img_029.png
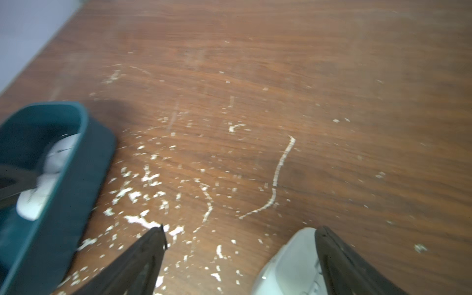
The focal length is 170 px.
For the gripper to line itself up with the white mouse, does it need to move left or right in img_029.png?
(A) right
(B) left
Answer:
(B)
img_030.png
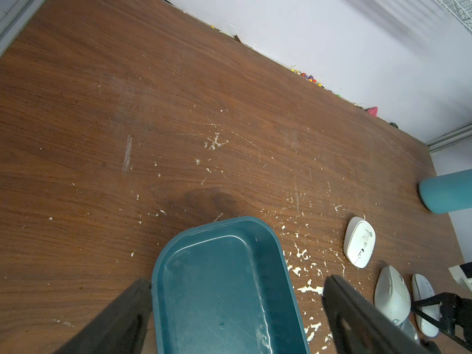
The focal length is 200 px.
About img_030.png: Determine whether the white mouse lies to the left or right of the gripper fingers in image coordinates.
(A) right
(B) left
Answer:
(A)
